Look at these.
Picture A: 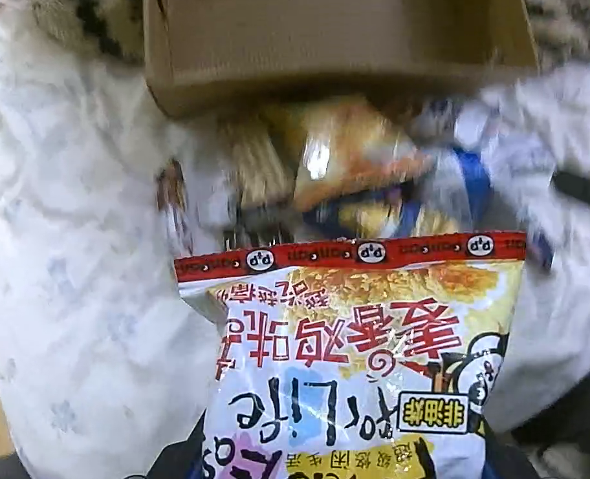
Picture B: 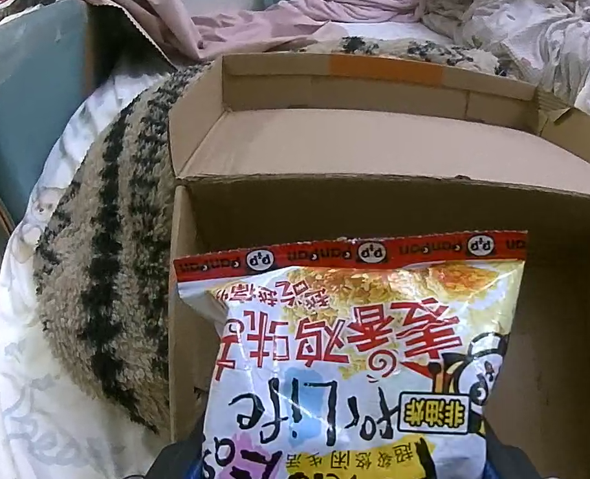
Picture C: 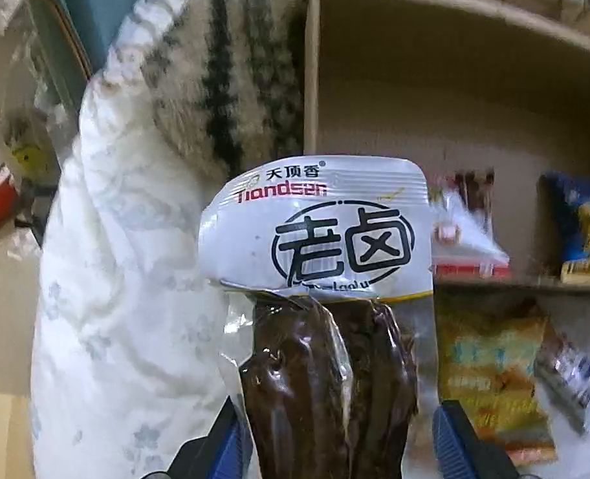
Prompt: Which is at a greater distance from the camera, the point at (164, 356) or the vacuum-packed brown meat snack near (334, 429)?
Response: the point at (164, 356)

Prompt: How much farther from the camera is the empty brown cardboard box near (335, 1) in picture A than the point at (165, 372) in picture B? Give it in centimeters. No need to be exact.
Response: 15 cm

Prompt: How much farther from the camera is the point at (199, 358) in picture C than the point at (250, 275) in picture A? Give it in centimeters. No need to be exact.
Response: 13 cm

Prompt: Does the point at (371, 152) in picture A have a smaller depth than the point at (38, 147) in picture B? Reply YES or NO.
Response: YES

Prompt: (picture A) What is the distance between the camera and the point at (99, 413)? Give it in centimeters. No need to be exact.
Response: 24 cm

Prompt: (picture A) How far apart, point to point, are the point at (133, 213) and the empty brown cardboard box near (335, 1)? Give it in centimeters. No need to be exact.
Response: 27 cm

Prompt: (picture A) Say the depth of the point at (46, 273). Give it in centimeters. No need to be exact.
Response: 27 cm

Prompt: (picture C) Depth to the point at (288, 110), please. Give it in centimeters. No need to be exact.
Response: 27 cm

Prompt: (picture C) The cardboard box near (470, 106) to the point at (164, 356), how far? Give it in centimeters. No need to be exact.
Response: 31 cm

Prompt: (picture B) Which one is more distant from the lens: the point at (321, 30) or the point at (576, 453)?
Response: the point at (321, 30)

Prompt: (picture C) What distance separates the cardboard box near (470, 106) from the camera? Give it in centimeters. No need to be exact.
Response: 31 cm

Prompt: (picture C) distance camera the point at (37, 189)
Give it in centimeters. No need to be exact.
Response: 55 cm

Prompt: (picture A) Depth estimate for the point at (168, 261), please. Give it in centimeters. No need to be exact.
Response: 28 cm

